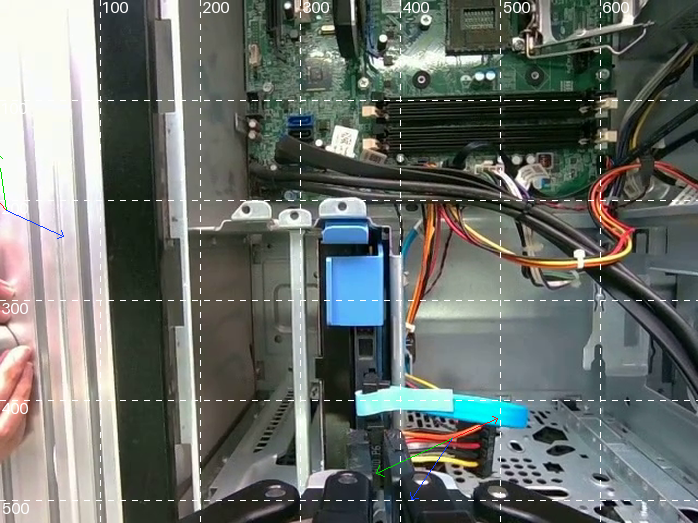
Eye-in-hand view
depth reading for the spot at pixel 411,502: 10 cm
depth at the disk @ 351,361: 17 cm
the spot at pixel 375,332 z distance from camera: 17 cm
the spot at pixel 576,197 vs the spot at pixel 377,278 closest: the spot at pixel 377,278
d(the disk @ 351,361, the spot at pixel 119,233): 10 cm
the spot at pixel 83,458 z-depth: 34 cm
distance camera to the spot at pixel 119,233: 15 cm
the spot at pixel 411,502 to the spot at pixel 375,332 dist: 7 cm
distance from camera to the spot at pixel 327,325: 17 cm
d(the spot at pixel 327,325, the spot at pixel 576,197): 22 cm
